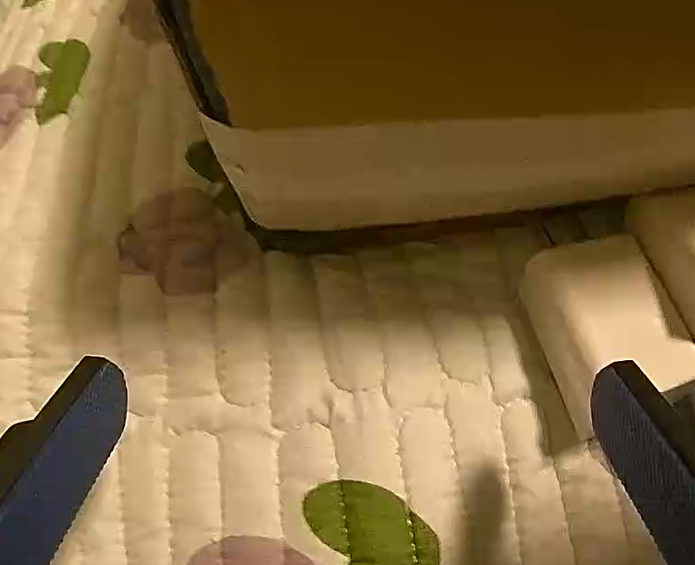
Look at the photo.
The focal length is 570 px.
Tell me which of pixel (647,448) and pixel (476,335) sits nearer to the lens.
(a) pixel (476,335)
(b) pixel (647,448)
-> (b) pixel (647,448)
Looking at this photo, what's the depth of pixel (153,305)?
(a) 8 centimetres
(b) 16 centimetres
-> (b) 16 centimetres
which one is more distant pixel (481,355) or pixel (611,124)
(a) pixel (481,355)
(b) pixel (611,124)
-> (a) pixel (481,355)
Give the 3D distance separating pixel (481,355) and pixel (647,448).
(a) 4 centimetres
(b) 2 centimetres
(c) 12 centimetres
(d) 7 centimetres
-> (d) 7 centimetres
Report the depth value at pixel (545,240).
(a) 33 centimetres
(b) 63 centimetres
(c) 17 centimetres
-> (c) 17 centimetres
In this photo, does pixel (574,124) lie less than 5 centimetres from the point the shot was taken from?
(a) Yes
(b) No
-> (b) No
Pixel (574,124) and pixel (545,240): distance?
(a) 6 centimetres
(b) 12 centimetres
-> (a) 6 centimetres
